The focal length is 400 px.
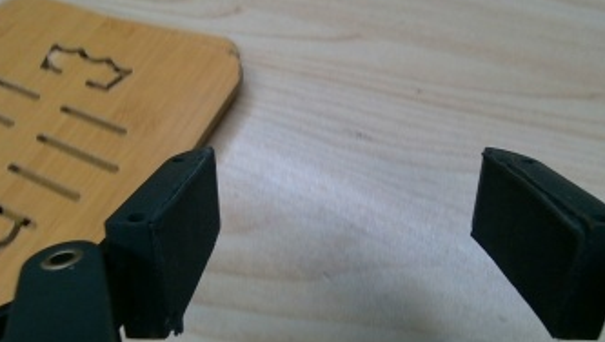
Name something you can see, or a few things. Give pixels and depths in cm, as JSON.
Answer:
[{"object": "board", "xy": [68, 124], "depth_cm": 16.9}]

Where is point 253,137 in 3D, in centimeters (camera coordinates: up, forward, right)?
(1.4, 16.6, -2.0)

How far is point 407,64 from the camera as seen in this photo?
0.18 m

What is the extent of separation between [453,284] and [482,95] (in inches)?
3.27

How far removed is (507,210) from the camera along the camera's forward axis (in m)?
0.08

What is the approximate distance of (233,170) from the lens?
0.16 metres

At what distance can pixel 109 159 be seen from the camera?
0.523 feet

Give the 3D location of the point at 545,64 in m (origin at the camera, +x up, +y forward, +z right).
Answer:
(0.048, 0.171, 0.109)

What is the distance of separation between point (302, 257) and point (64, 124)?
0.12 m

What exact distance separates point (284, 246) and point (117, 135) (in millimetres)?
84

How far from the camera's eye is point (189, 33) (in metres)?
0.19

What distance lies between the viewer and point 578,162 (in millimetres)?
148

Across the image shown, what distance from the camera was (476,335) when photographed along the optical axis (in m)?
0.12

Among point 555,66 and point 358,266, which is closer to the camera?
point 358,266

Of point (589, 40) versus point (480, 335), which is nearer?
point (480, 335)

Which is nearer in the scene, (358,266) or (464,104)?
(358,266)

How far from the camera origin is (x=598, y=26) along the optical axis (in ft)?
0.59

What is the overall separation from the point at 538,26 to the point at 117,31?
0.670 feet
